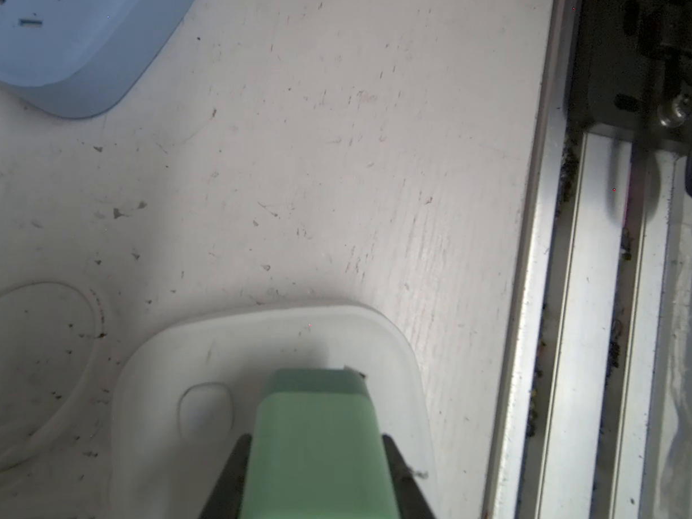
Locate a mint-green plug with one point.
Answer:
(320, 490)

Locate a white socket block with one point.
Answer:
[385, 352]

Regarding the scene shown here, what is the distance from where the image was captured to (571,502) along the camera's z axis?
0.166 m

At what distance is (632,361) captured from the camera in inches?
6.75

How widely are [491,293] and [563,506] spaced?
0.083 meters

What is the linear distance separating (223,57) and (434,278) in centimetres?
12.1

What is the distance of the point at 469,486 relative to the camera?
16.0 centimetres

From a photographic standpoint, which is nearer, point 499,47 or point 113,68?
point 113,68

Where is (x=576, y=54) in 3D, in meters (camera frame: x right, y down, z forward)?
(0.099, -0.083, 0.169)

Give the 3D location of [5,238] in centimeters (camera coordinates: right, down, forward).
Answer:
(-13.1, -0.8, 13.5)

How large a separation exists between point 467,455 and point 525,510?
0.102 ft

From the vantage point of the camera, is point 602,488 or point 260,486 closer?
point 260,486

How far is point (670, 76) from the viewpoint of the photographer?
163 mm

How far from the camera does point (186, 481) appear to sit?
0.408 feet

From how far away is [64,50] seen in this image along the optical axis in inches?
4.45

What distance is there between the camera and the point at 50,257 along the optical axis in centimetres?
13.8

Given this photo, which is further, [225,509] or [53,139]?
[53,139]

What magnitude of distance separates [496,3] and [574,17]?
0.035 meters

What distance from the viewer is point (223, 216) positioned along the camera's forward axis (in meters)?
0.148
